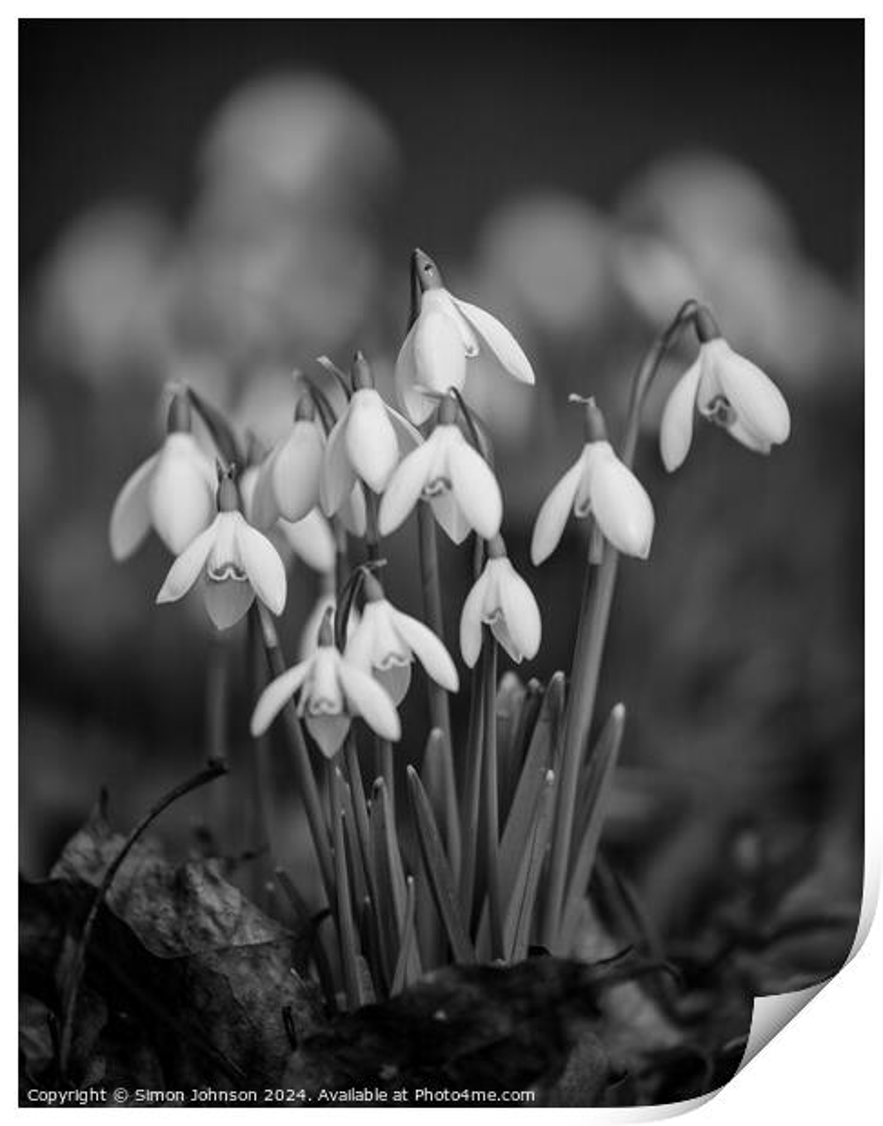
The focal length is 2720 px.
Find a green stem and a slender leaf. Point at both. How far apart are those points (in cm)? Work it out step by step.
Green stem: pixel (593, 649), depth ~ 50.7 cm
Slender leaf: pixel (591, 825), depth ~ 51.1 cm
Gap in the image plane ~ 3.3 cm
Depth gap = 51.1 - 50.7 = 0.4 cm
Total distance = sqrt(gap in the image plane**2 + depth gap**2) = sqrt(3.3**2 + 0.4**2) = 3.3 cm
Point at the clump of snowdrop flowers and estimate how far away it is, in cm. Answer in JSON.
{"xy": [378, 649], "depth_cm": 48.0}
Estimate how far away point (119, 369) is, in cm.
51.8
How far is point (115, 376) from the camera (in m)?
0.518
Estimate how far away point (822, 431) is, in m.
0.516
